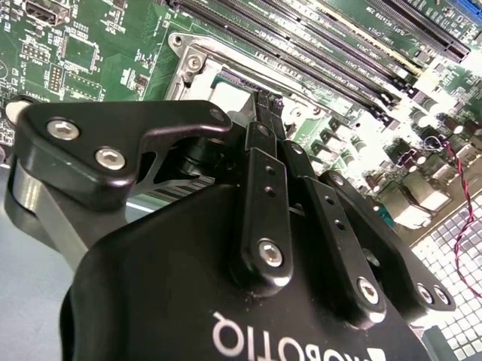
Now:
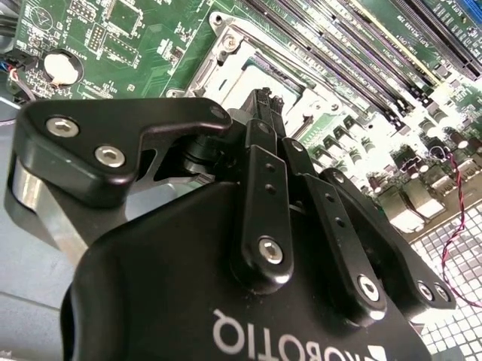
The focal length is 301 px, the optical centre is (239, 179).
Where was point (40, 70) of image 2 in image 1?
[4, 119]
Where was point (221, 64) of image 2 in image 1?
[188, 85]
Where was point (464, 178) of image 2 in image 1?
[465, 164]
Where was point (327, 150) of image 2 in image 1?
[317, 156]
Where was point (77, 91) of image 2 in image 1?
hidden
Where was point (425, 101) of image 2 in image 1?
[411, 91]
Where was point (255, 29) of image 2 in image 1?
[218, 45]
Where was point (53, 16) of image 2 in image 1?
[6, 64]
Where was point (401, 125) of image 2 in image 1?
[389, 119]
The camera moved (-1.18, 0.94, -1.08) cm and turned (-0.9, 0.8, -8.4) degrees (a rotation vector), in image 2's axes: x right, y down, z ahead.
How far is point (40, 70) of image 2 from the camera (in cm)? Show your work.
In image 1: (4, 119)
Lens distortion: small
With the camera's turn undone = (4, 119) rotated by (0.9, -0.8, 8.4) degrees = (8, 79)
Parallax in x = 8 − 40 = -32 px
Pixels from centre = 8 − 239 = -231 px
Depth = (focal length × move right − pixels from centre × move ahead) ÷ parallax = (301 × (-1.18) − (-231) × (-1.08)) ÷ (-32) = (-355.18 − 249.48) ÷ (-32) = -604.66 ÷ (-32) = 18.9 cm
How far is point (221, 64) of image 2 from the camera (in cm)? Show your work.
In image 1: (188, 85)
Lens distortion: small
With the camera's turn undone = (188, 85) rotated by (0.9, -0.8, 8.4) degrees = (198, 73)
Parallax in x = 198 − 221 = -23 px
Pixels from centre = 198 − 239 = -41 px
Depth = (focal length × move right − pixels from centre × move ahead) ÷ parallax = (301 × (-1.18) − (-41) × (-1.08)) ÷ (-23) = (-355.18 − 44.28) ÷ (-23) = -399.46 ÷ (-23) = 17.4 cm
